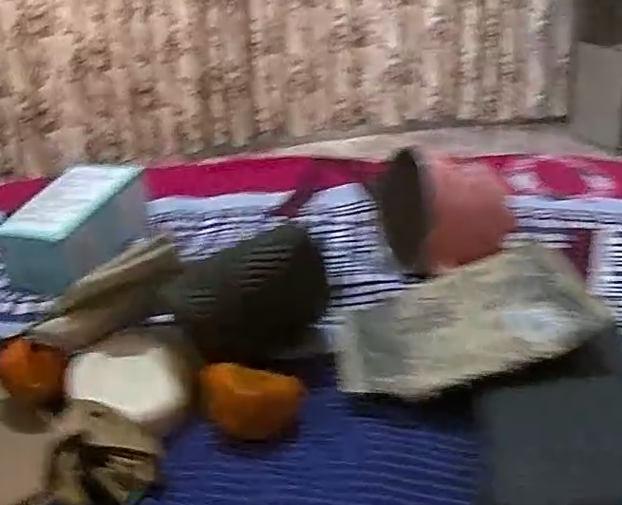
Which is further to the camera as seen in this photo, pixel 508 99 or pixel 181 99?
pixel 508 99

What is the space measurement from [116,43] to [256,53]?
587 mm

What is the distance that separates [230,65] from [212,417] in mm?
2279

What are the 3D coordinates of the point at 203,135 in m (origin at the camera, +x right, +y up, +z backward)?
(-0.459, 0.500, -2.430)

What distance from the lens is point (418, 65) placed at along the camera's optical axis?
2.605m

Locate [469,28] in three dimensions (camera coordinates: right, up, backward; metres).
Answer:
(0.715, 1.083, -2.567)

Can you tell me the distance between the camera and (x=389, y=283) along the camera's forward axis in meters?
0.343

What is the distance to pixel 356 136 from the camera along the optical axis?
2.670m

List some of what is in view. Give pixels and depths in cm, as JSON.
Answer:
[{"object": "pink pot", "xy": [445, 219], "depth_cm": 32.4}, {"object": "black flat case", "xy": [564, 452], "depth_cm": 19.9}, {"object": "teal box", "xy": [70, 224], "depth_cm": 36.3}]

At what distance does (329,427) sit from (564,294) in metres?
0.130

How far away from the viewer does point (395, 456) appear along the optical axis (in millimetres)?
226

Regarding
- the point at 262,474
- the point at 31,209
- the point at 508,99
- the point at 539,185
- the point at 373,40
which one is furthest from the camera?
the point at 508,99

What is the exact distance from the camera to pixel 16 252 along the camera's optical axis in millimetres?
366

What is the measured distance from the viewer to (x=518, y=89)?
107.98 inches

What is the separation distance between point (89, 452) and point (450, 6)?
8.859 feet

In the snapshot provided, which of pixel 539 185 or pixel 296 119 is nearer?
pixel 539 185

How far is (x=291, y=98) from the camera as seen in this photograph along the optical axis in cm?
249.8

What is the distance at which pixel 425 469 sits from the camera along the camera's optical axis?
21.7cm
